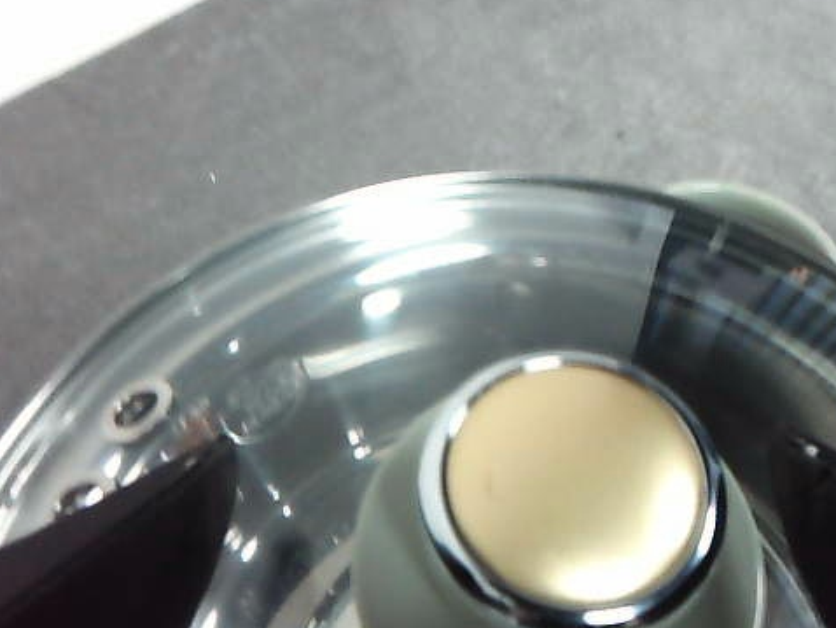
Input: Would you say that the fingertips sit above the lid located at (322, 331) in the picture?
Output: No.
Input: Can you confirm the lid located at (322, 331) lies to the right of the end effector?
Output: No.
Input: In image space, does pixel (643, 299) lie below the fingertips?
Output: No.
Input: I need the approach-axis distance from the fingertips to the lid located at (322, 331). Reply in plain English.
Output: Ignoring sideways offset, the lid located at (322, 331) is ahead of the fingertips along the gripper's pointing direction by 3.1 inches.
